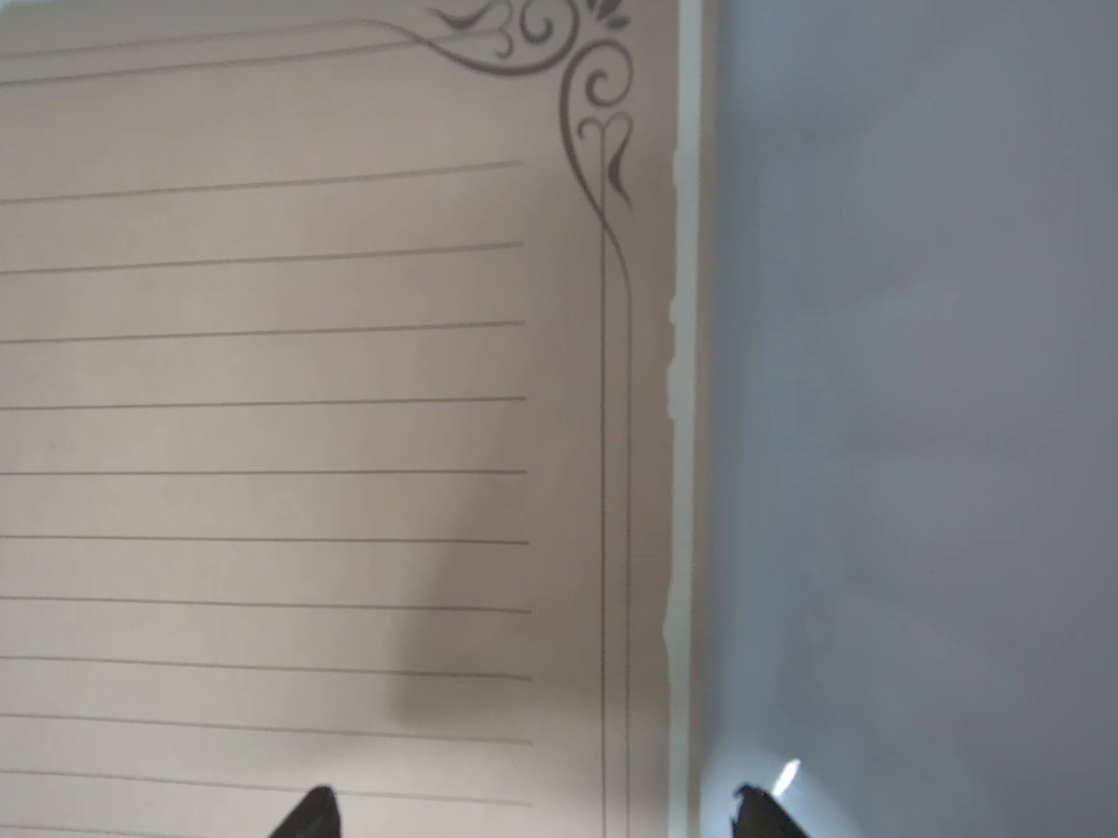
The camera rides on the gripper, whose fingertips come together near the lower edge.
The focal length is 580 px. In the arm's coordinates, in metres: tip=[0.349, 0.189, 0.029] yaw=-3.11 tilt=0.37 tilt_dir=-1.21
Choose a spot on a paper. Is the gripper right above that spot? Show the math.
Paper: pixel (205, 278)
Going straight down, the gripper lands at: (547, 761)
Gap right in the picture ≈ -0.062 m
Gap up in the picture ≈ 0.083 m
Picture right, in the arm's axes = (cos(yaw), sin(yaw)) = (cos(-3.11), sin(-3.11)) = (-1.000, -0.032)
Picture up, in the arm's axes = (-sin(yaw), cos(yaw)) = (0.032, -1.000)
Move = gap right * picture right + gap up * picture up = -0.062 * (-1.000, -0.032) + 0.083 * (0.032, -1.000) = (0.065, -0.081) m
New position = tip + move = (0.349, 0.189) + (0.065, -0.081) = (0.414, 0.108) m
Length of the move = sqrt(0.065^2 + (-0.081)^2) = 0.104 m
Lined up (within 0.02 m)? 0.104 >= 0.02, so no
